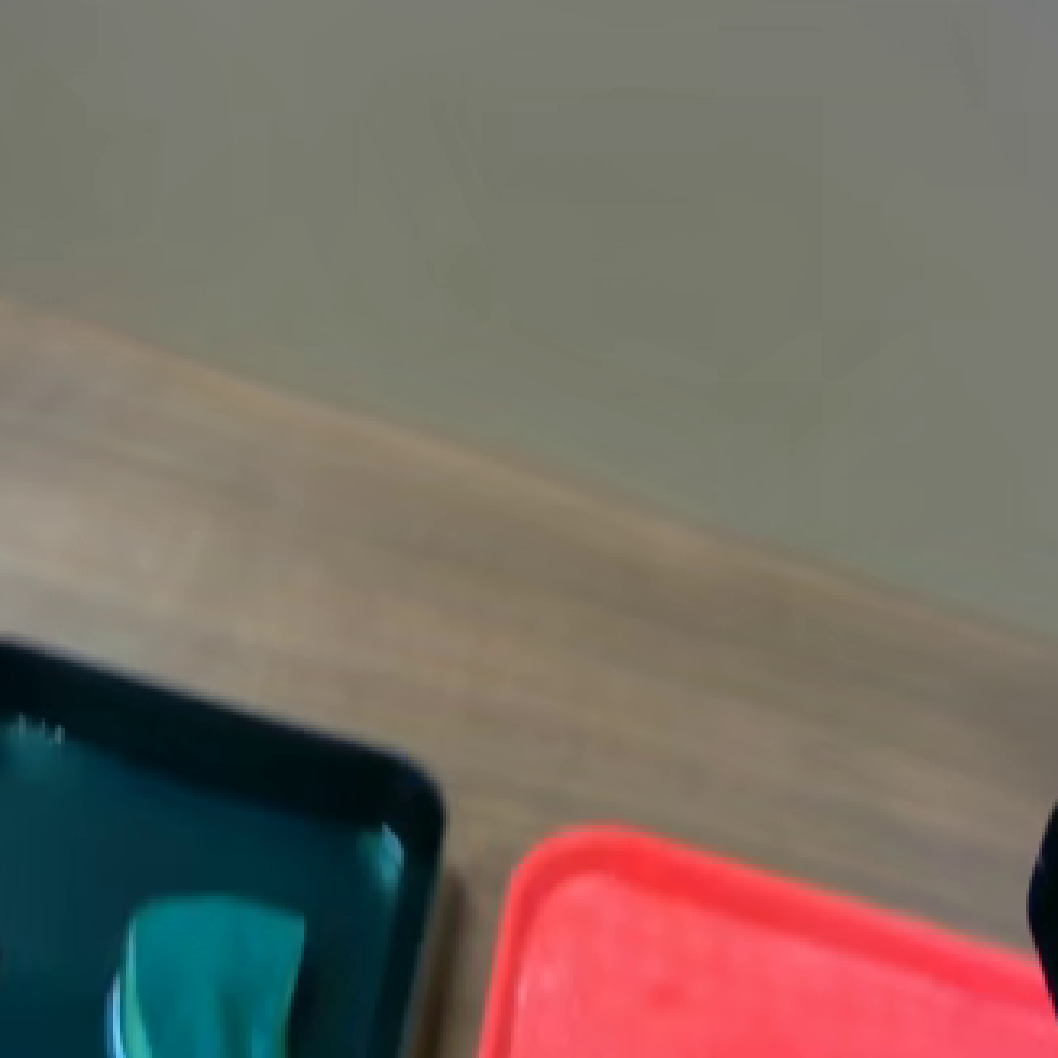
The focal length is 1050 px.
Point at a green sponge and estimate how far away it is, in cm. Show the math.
Pixel: (211, 946)
Opposite edges: (118, 983), (296, 983)
Span in the image = 296 − 118 = 178 px
True span ≈ 5.1 cm
Depth = focal length × true span / span in the image = 1050 × 5.1 / 178 = 30.1 cm
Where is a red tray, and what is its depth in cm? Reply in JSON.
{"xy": [681, 962], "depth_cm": 38.9}
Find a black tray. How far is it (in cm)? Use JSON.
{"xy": [134, 794], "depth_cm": 37.5}
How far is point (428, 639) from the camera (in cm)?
48.9
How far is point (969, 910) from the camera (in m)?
0.456
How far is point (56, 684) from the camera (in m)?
0.370
